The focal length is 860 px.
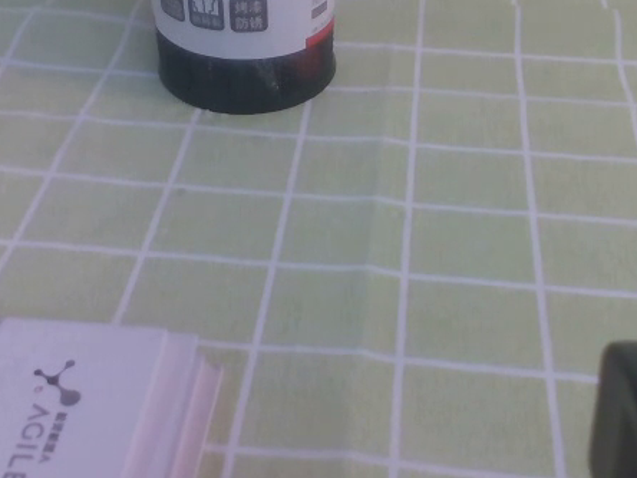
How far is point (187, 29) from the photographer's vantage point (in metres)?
0.362

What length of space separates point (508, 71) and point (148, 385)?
0.240 metres

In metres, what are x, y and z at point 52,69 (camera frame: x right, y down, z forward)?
(-0.122, -0.078, 0.404)

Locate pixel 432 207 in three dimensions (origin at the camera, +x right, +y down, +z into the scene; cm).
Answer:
(4.4, -1.2, 33.3)

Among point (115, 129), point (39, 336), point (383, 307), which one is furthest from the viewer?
point (115, 129)

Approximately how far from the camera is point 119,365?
257 mm

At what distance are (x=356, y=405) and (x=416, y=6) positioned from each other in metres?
0.258

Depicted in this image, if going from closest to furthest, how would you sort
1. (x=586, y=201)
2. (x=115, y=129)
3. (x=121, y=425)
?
1. (x=121, y=425)
2. (x=586, y=201)
3. (x=115, y=129)

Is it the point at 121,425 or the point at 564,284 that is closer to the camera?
the point at 121,425

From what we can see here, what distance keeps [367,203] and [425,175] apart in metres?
0.029

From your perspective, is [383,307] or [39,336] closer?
[39,336]

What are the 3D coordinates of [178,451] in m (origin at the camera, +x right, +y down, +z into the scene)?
(-0.039, 0.060, 0.244)

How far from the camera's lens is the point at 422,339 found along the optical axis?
0.930 ft

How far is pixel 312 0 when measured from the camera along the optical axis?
35.4 cm

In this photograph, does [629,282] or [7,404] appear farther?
[629,282]

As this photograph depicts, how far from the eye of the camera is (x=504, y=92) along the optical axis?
39.3 centimetres

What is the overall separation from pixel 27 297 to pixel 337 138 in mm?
142

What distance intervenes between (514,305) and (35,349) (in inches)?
6.12

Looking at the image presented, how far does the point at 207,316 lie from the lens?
29.1 centimetres

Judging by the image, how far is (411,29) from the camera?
43.5 centimetres

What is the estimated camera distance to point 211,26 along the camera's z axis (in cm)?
35.6

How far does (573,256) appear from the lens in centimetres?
31.2

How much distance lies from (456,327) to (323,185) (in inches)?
3.44
